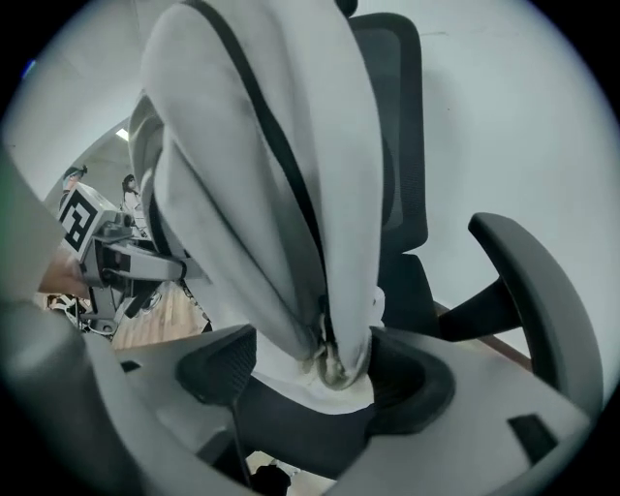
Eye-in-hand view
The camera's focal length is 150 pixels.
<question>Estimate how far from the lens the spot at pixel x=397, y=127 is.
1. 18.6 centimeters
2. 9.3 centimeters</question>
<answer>1</answer>
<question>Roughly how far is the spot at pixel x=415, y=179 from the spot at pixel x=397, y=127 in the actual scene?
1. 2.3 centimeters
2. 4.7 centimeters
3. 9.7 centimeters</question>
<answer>3</answer>
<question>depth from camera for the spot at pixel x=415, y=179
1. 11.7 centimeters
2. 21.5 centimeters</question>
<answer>2</answer>
